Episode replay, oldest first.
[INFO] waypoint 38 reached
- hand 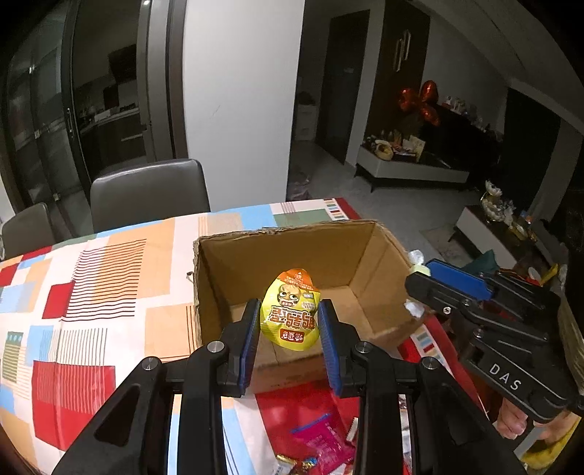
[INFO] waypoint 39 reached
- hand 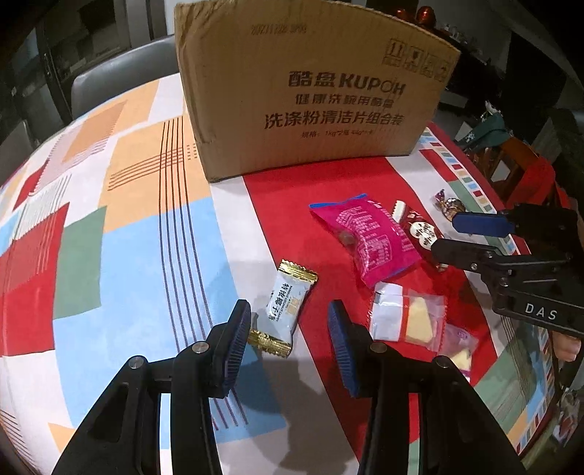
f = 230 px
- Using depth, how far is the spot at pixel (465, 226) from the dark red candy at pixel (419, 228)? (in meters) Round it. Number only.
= 0.05
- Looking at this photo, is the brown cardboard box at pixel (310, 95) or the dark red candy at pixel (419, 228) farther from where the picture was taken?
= dark red candy
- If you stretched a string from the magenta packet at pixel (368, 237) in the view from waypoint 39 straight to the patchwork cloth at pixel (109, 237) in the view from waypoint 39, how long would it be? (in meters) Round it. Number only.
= 0.21
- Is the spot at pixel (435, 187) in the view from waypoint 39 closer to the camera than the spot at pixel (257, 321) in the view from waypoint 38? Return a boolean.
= false
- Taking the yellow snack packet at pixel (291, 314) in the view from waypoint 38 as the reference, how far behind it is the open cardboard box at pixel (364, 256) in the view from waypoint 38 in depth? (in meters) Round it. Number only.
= 0.21
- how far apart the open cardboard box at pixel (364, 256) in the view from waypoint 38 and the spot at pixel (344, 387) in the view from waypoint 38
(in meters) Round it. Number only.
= 0.28
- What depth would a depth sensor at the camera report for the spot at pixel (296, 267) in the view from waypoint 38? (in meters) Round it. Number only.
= 0.30
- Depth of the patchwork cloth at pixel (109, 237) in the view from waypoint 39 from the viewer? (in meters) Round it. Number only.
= 0.15
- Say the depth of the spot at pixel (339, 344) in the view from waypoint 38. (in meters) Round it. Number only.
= 0.08
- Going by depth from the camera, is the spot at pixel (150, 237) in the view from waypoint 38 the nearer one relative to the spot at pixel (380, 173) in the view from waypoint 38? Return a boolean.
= true
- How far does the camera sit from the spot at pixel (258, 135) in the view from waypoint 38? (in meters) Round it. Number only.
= 1.13
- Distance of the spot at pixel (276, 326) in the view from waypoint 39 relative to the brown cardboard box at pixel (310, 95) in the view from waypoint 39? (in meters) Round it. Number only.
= 0.16
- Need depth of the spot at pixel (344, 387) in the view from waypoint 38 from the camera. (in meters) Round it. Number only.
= 0.06
